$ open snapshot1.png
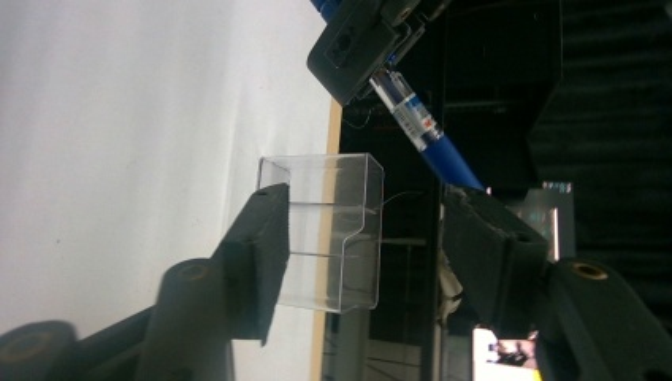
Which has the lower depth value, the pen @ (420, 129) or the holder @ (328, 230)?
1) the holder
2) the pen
2)
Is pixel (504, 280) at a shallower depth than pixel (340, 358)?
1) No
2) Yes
2)
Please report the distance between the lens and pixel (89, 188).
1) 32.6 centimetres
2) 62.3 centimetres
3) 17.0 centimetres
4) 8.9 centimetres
3)
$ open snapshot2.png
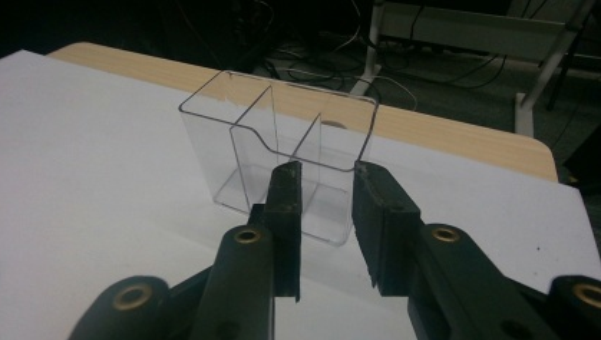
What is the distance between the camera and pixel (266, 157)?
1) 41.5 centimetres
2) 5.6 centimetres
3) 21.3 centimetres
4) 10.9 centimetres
3)
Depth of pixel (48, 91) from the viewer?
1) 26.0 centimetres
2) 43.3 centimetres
2)
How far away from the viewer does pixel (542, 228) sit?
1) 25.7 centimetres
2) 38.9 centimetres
1)
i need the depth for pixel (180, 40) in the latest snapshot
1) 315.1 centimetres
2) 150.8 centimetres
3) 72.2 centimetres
2)
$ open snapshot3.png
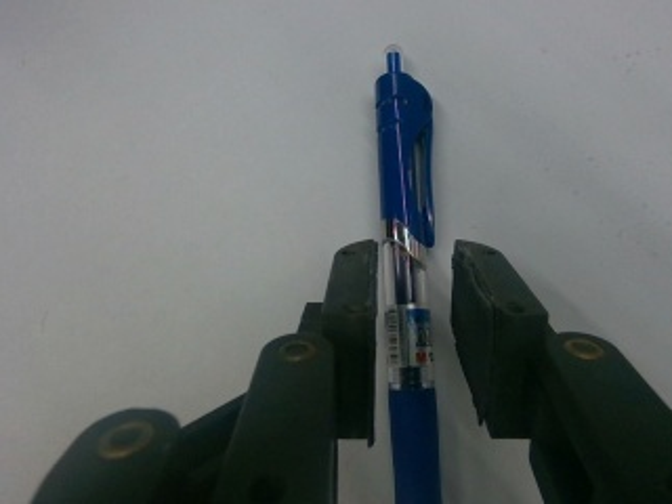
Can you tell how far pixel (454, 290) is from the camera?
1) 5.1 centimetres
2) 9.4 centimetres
2)
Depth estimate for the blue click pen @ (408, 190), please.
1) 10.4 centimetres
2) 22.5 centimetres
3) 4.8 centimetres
1)
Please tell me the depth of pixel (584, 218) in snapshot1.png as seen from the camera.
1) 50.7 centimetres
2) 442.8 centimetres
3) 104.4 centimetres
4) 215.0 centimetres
4)
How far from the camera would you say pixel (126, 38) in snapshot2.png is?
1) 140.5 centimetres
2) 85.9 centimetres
1)
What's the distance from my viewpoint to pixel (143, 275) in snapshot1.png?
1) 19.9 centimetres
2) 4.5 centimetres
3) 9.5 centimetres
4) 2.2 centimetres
1)
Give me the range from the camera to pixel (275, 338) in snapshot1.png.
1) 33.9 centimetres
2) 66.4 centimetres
1)
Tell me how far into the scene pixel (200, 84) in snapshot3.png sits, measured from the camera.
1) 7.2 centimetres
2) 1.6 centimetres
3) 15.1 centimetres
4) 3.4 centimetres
3)
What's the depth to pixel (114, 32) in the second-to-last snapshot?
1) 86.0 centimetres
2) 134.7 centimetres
2)
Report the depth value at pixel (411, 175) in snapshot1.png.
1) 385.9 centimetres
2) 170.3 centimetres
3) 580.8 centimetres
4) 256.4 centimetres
2)
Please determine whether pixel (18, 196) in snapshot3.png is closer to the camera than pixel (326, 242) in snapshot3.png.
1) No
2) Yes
1)
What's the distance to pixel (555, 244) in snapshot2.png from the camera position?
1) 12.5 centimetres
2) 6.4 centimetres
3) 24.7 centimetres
3)
